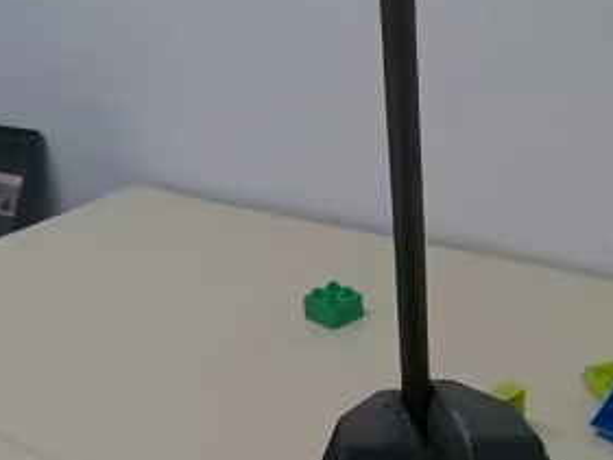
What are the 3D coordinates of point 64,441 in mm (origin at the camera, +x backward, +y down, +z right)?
(-505, 127, -146)

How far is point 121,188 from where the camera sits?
40.18 inches

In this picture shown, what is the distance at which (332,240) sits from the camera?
2.539 feet

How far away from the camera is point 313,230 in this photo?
2.652 feet

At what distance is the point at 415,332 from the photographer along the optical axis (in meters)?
0.096

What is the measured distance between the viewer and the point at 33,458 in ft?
1.606

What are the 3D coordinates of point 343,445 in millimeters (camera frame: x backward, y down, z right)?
(-78, 20, 3)

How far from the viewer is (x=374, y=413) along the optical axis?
0.281 feet

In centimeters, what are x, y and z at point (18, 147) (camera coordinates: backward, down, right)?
(-111.8, -10.2, -36.7)

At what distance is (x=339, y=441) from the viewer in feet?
0.258

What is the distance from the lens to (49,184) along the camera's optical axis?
1.109 meters

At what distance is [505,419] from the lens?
8.1 cm
